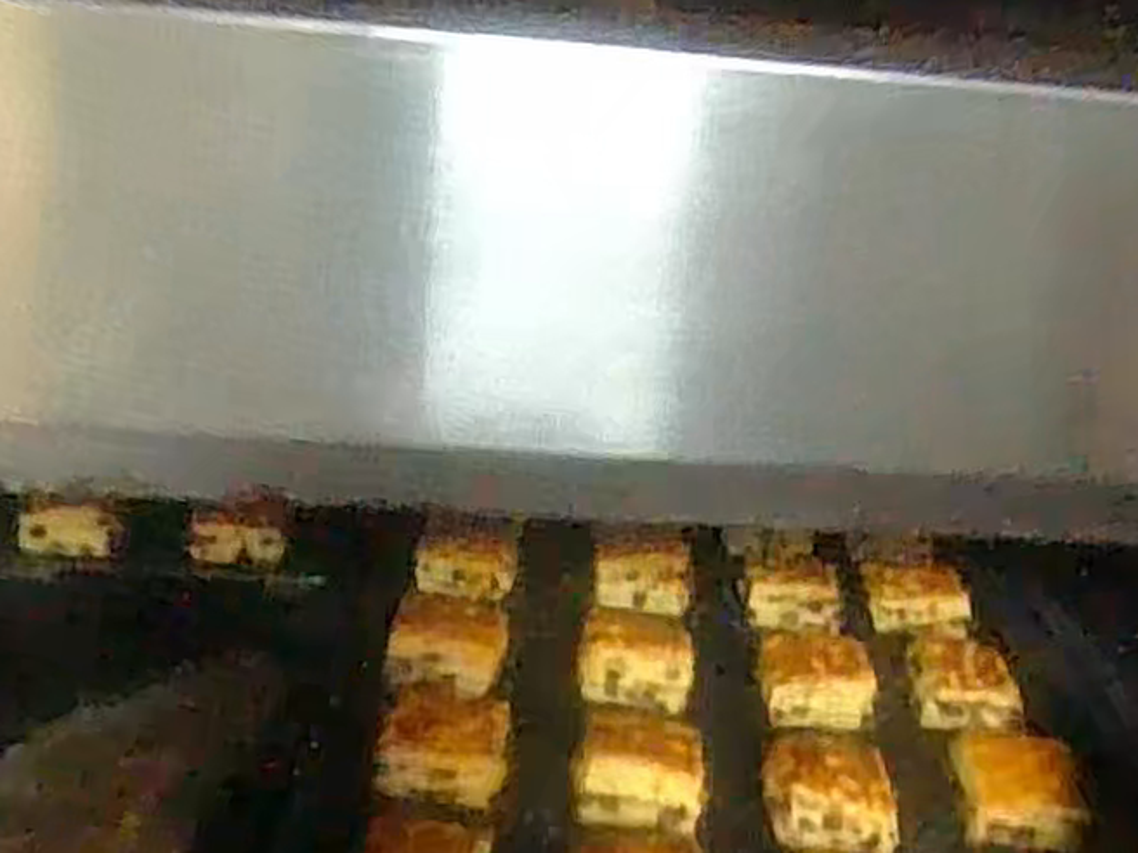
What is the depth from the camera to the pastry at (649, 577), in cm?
80.0
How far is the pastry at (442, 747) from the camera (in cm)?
60.7
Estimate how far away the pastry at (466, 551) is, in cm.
78.3
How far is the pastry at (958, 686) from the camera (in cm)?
70.9
